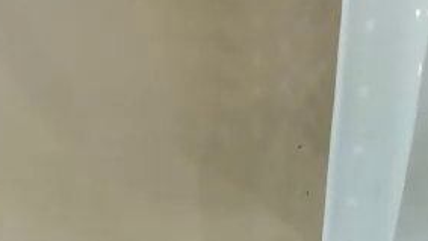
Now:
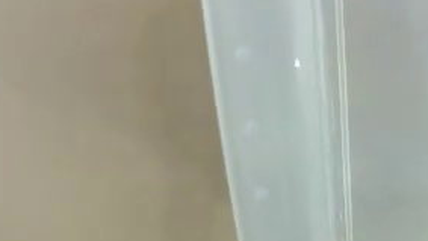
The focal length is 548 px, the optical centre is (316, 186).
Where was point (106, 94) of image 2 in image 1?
[242, 13]
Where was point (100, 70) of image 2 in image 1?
out of view
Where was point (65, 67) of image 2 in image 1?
out of view
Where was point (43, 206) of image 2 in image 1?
[135, 132]
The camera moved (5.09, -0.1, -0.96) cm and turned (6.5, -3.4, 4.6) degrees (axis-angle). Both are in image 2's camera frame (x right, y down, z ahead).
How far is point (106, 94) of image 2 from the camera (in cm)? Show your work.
Match in image 1: (242, 13)
Lens distortion: too large to triangulate
Depth ~ 16.2 cm
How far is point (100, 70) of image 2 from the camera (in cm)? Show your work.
Match in image 1: out of view, so can't triangulate
Depth ~ 15.8 cm
